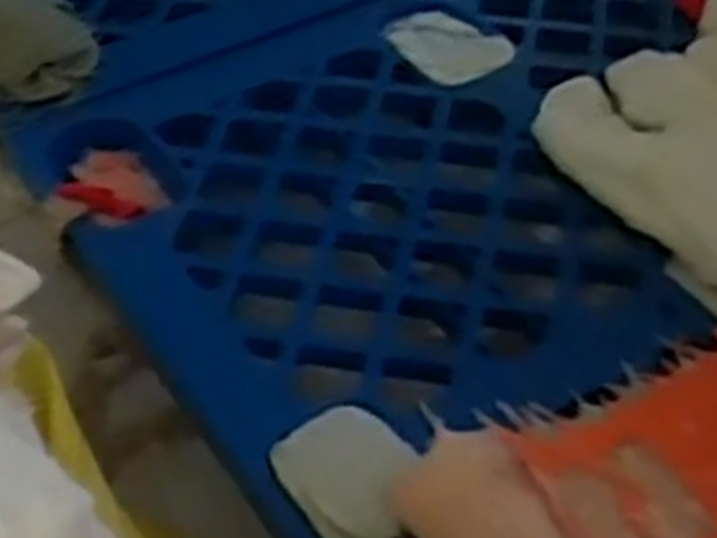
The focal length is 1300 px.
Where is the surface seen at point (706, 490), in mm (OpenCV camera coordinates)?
(274, 173, 1029)

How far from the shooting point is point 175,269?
4.022ft

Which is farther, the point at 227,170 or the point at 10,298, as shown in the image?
the point at 227,170

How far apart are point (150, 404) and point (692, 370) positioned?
0.508 meters

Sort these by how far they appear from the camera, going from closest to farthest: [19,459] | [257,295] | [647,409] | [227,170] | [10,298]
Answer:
[19,459] < [10,298] < [647,409] < [257,295] < [227,170]

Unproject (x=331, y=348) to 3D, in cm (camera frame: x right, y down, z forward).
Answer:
(-2.4, 7.1, 117.8)

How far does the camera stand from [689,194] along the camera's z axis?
48.51 inches

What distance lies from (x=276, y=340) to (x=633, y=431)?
323mm

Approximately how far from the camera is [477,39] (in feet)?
5.001

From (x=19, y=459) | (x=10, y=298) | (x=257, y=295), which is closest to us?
(x=19, y=459)

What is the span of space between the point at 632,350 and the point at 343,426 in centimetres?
28.4

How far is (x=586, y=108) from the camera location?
1.366 metres

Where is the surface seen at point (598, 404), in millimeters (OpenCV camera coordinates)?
(201, 113, 1093)

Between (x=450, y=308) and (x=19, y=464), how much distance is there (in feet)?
1.639

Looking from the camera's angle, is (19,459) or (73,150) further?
(73,150)

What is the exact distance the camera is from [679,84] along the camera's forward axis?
1369mm

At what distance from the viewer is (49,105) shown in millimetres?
1414

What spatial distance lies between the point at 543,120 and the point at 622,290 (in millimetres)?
221

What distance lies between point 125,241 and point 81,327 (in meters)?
0.119

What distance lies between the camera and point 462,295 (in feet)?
3.973

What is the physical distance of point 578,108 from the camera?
1.365m

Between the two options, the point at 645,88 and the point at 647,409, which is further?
the point at 645,88

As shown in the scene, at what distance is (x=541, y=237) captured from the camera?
1278mm
